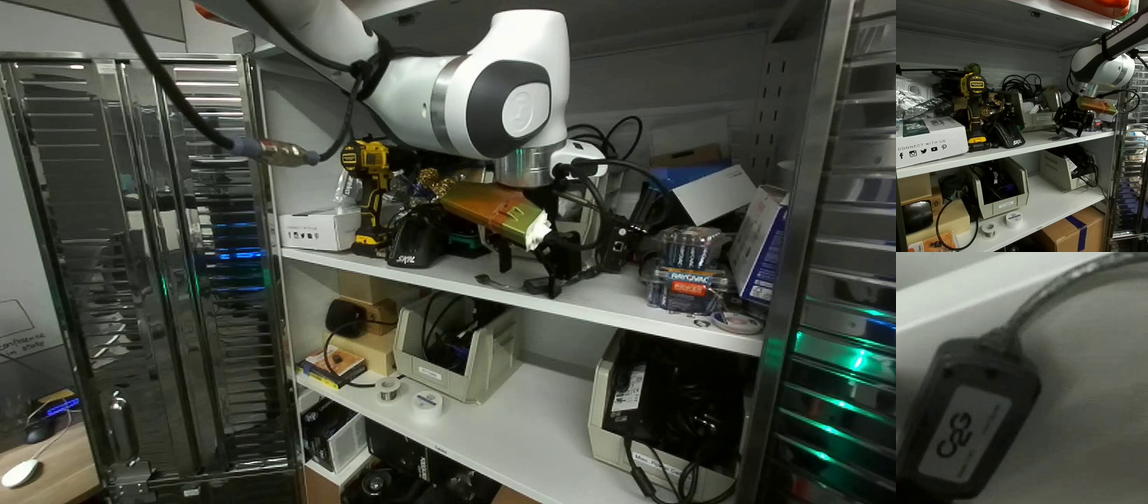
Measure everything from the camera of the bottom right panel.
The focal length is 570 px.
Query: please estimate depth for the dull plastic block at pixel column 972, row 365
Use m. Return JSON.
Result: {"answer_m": 0.161}
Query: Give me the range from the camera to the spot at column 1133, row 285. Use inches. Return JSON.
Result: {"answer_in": 7.1}
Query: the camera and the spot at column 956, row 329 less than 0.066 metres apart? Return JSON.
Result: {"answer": false}
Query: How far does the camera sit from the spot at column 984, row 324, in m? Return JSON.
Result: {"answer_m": 0.167}
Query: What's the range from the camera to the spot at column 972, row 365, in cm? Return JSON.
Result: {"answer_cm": 16.1}
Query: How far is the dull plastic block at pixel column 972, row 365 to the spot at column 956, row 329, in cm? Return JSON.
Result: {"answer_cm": 1.2}
